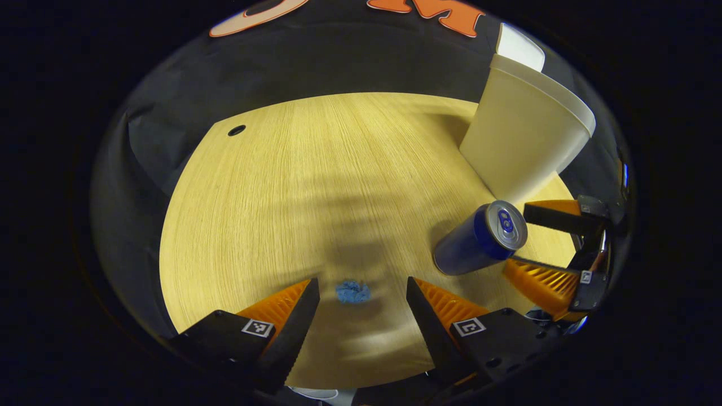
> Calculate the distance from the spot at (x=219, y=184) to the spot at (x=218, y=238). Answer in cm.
Roughly 11.4 centimetres
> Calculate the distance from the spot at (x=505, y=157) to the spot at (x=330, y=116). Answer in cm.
Roughly 33.7 centimetres
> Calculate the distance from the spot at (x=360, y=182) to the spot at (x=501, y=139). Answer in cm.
Roughly 22.5 centimetres
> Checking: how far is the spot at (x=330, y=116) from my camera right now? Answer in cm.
Roughly 33.4 centimetres
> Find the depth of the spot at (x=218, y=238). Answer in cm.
Roughly 19.0 centimetres
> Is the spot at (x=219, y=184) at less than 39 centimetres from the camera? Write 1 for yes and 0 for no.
1
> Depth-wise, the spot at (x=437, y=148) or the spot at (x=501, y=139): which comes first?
The spot at (x=501, y=139)
